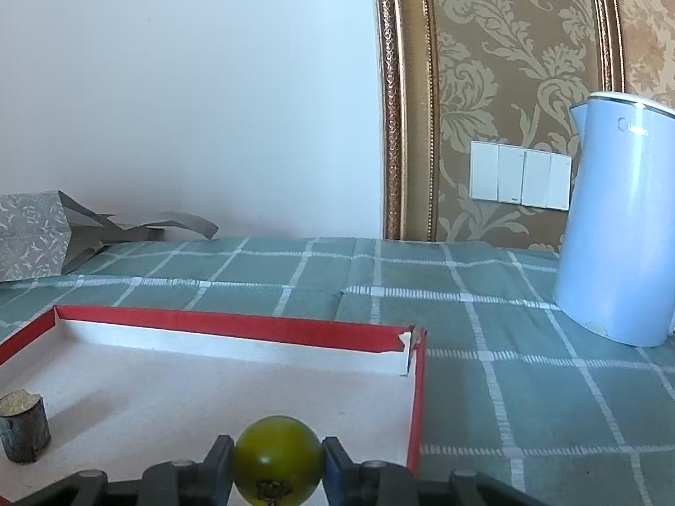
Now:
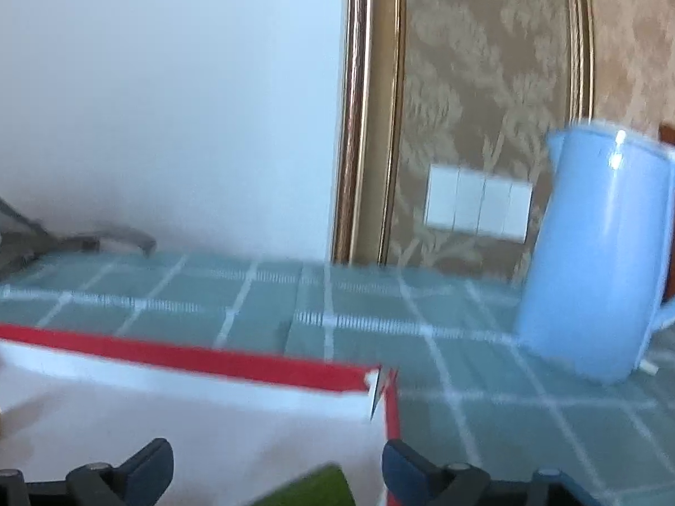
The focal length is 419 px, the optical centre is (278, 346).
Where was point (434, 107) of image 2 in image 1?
[469, 85]
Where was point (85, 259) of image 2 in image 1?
[152, 246]
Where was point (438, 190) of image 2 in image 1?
[480, 166]
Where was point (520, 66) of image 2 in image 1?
[549, 39]
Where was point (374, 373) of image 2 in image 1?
[407, 334]
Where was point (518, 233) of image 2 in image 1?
[561, 203]
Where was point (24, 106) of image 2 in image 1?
[79, 109]
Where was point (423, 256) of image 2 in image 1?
[470, 230]
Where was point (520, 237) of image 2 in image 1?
[564, 207]
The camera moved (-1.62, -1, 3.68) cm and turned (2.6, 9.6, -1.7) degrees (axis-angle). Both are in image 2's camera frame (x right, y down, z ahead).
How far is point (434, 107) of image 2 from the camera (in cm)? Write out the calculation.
Same point in image 1: (469, 85)
Lens distortion: too large to triangulate
Estimated depth ≈ 48.8 cm
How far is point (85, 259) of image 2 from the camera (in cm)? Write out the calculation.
Same point in image 1: (152, 246)
Lens distortion: too large to triangulate
Estimated depth ≈ 51.2 cm
